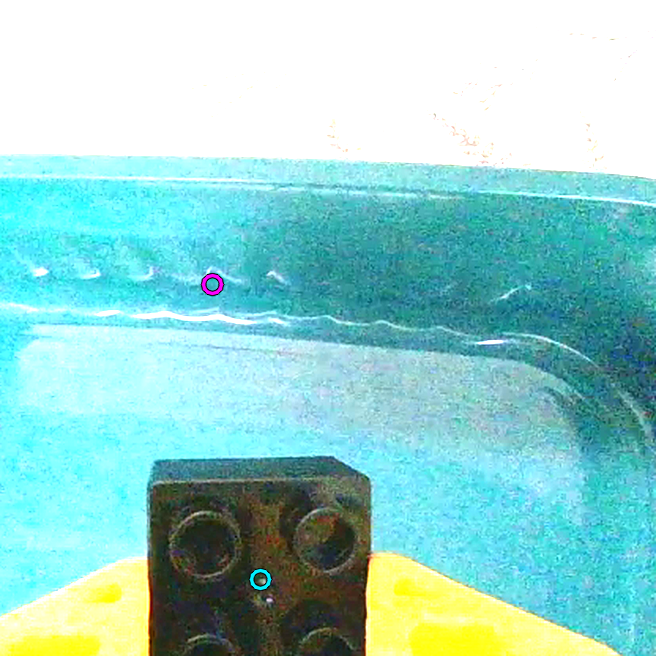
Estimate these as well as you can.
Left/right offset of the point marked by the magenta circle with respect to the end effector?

About 9 mm to the left, I think.

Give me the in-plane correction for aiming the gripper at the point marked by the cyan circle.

Jog 1 mm to the right and 9 mm up.

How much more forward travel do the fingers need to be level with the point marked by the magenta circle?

Approx. 85 mm.

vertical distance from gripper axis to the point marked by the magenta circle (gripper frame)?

Approximately 21 mm up.

